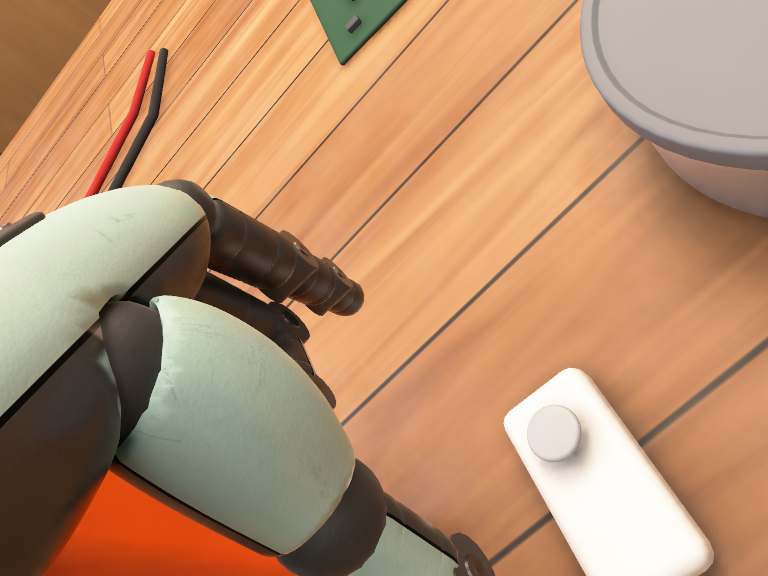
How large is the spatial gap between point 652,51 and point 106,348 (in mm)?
209

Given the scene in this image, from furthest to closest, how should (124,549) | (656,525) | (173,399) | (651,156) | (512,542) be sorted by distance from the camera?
(651,156)
(512,542)
(656,525)
(124,549)
(173,399)

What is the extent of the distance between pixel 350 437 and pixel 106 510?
0.172 m

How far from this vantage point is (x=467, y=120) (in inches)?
13.58

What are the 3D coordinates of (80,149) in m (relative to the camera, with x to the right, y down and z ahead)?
(-0.416, -0.190, 0.845)

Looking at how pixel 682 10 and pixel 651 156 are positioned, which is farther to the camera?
pixel 651 156

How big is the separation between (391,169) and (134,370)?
312 millimetres

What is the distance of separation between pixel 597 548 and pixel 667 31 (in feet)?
0.574

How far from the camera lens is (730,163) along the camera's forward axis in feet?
0.604

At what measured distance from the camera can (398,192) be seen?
0.359 m

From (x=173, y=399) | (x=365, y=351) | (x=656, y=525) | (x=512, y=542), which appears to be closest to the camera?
(x=173, y=399)

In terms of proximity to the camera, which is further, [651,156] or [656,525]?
[651,156]

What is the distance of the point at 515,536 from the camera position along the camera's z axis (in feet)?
0.761

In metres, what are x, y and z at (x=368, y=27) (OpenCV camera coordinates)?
(-0.011, -0.190, 0.450)

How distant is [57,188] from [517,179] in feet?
2.451

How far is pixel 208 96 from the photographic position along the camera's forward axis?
2.017ft

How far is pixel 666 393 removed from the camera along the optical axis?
0.217 meters

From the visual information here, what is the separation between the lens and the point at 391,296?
0.328m

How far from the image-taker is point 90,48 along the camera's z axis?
1062 millimetres

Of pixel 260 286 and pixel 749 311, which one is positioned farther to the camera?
pixel 749 311

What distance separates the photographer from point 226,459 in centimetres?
7.6

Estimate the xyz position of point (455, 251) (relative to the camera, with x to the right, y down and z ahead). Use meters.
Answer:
(0.036, -0.018, 0.311)

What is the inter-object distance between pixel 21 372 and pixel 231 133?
51.4cm
